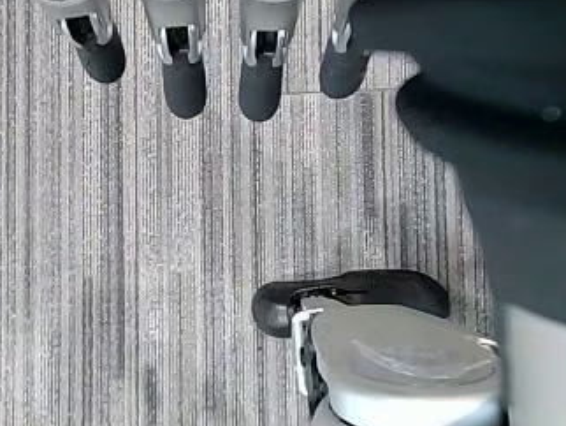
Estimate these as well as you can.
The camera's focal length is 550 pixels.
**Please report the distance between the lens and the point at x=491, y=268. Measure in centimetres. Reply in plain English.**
The point at x=491, y=268 sits 8.8 centimetres from the camera.

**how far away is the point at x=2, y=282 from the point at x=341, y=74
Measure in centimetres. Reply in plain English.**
Going straight from the point at x=341, y=74 to the point at x=2, y=282 covers 50.6 centimetres.

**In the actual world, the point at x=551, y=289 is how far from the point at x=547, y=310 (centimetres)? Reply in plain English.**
As the crow flies, the point at x=551, y=289 to the point at x=547, y=310 is 0.5 centimetres.

